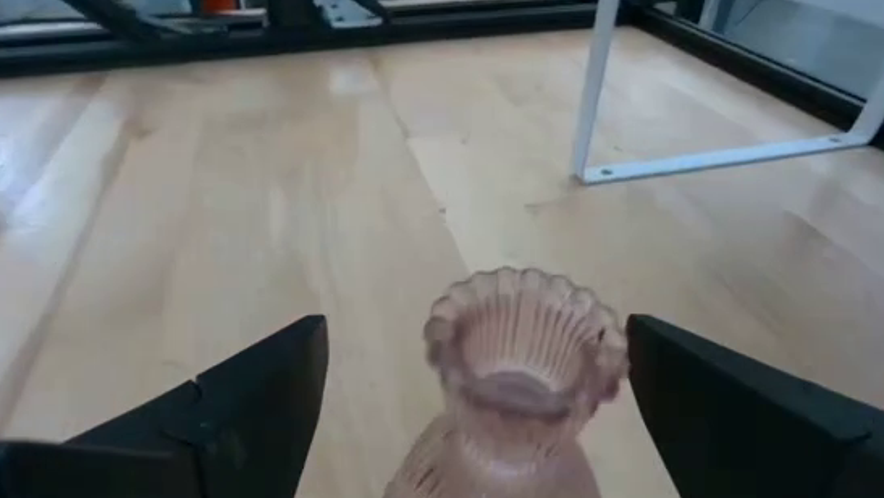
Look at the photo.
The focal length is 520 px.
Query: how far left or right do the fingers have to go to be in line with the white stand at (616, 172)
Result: 107 mm to the right
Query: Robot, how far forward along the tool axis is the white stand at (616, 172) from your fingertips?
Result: Roughly 219 mm
